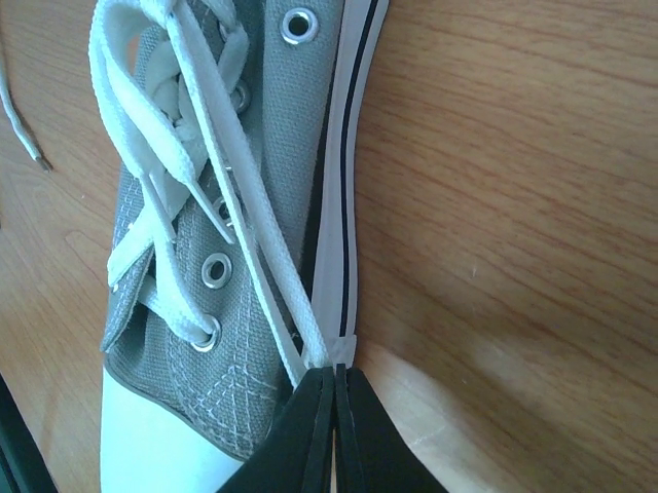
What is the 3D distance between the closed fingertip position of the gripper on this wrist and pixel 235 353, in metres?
0.03

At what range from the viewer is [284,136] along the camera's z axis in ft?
0.30

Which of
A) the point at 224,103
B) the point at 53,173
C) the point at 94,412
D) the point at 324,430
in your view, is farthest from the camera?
the point at 53,173

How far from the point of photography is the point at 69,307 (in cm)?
22.8

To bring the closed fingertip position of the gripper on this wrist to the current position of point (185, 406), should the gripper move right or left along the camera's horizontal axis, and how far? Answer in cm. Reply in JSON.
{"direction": "left", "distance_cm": 3.8}

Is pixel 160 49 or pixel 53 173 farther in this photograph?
pixel 53 173

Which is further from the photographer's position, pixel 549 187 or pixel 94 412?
pixel 94 412

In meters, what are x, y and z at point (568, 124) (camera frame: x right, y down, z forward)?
(0.056, -0.029, 0.094)

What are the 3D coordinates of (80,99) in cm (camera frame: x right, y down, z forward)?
(-14.7, -8.7, 23.5)

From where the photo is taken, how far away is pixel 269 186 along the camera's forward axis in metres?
0.09

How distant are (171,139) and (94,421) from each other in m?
0.18

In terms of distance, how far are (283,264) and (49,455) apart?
240 mm

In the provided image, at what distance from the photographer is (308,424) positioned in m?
0.07

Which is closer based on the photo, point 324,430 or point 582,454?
point 324,430

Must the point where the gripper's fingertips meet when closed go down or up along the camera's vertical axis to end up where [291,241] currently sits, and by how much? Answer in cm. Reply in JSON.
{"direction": "up", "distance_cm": 3.5}

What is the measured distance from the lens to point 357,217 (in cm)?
12.5

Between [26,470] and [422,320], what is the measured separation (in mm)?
286

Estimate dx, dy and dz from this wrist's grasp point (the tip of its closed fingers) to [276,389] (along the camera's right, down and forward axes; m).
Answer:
(-0.014, 0.001, 0.000)

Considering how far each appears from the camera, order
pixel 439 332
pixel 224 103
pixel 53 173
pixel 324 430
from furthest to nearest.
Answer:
pixel 53 173 > pixel 439 332 > pixel 224 103 > pixel 324 430

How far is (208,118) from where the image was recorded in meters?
0.09

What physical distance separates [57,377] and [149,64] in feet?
0.70

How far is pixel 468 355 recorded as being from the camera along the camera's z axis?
10.5 centimetres

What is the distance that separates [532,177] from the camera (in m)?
0.10

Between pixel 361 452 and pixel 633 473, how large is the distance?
2.69 inches

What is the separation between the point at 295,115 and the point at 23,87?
299mm

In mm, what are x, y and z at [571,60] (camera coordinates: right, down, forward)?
(57, -44, 95)

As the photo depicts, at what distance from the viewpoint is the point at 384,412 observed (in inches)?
2.67
